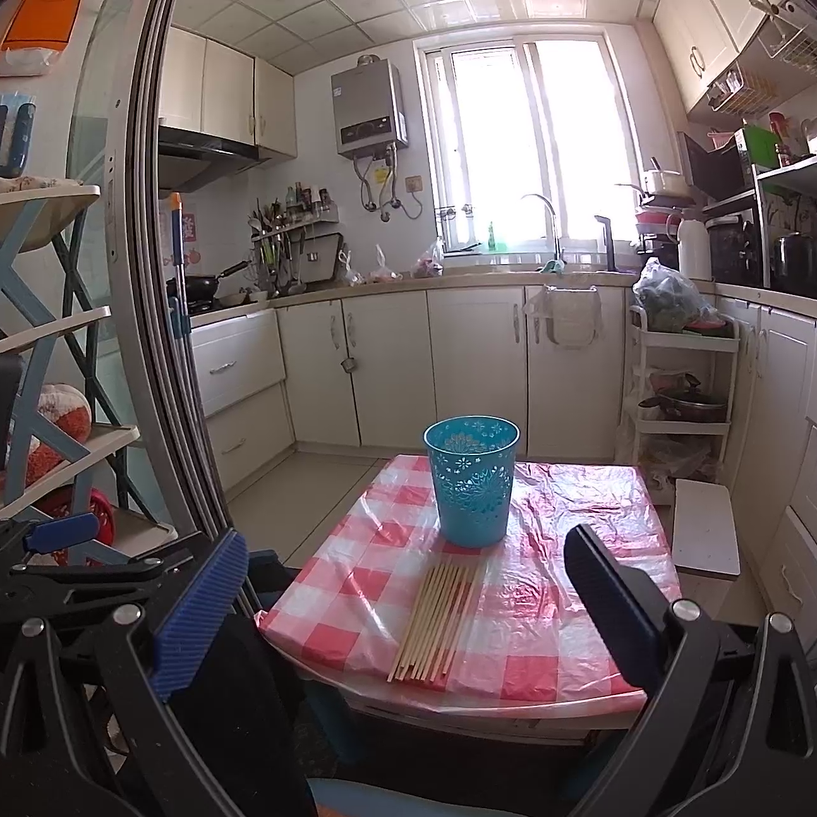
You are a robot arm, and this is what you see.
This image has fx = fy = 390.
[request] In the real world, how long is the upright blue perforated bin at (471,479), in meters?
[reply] 0.19
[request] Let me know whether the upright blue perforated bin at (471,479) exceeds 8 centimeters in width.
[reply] Yep
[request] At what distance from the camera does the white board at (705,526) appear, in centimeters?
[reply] 66
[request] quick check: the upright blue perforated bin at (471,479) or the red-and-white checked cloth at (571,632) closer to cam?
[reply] red-and-white checked cloth
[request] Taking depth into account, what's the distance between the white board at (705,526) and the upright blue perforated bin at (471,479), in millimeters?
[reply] 648
